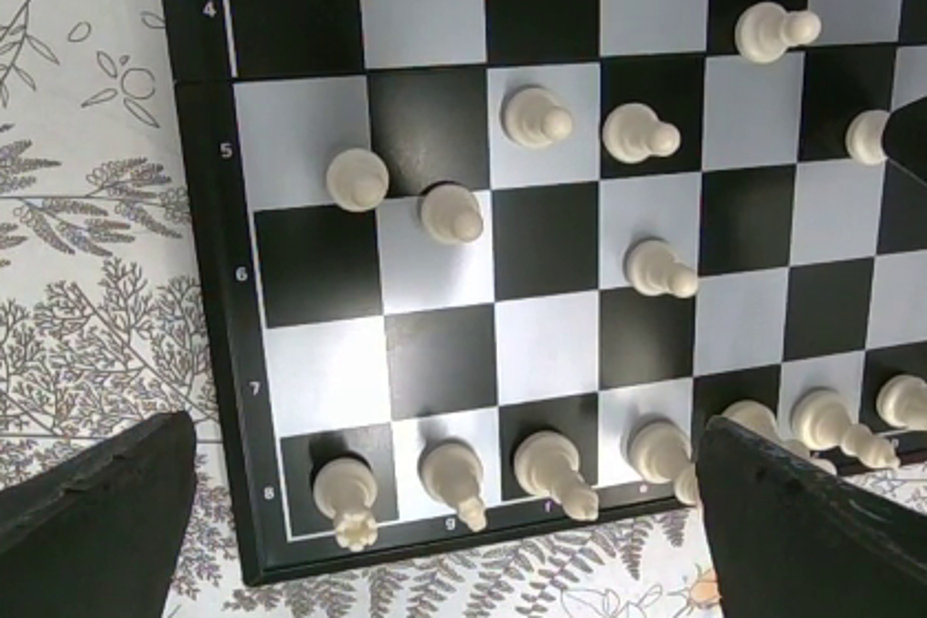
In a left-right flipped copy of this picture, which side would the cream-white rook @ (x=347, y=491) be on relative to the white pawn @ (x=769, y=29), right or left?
Right

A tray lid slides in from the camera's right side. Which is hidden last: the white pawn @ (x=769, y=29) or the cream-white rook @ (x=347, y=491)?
The cream-white rook

